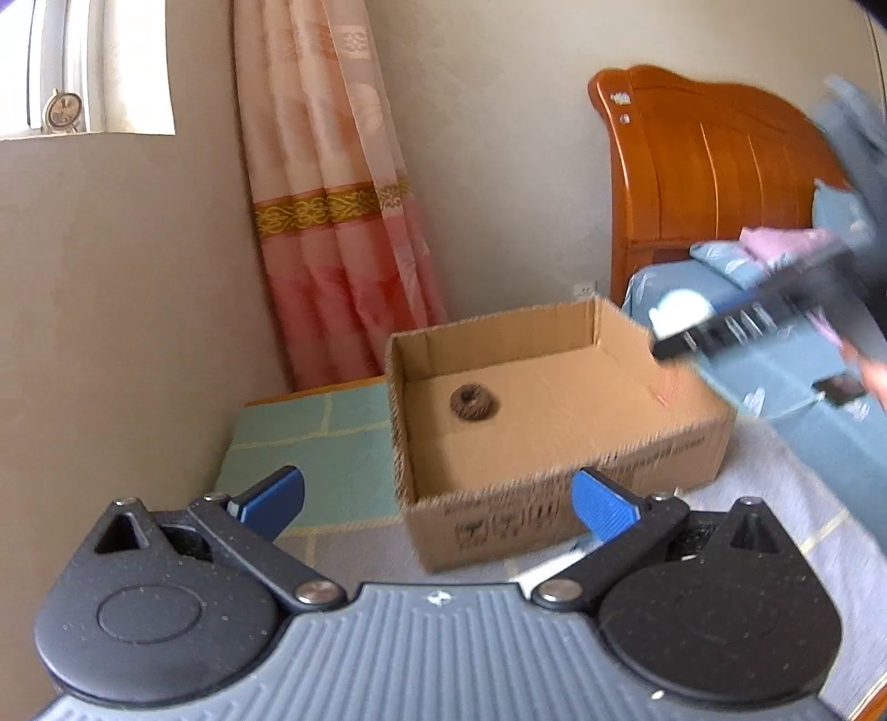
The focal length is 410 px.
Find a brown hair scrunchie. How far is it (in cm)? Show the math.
Position in the image: (472, 401)
Edge pixels: (450, 402), (494, 402)
Span in the image = 494 − 450 = 44 px
Real span ≈ 4.2 cm
Distance from the camera = focal length × real span / span in the image = 410 × 4.2 / 44 = 39.1 cm
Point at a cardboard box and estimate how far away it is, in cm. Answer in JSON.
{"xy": [577, 384], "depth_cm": 42.3}
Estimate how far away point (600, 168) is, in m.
1.098
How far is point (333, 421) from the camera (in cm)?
43.6
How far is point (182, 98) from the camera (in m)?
0.372
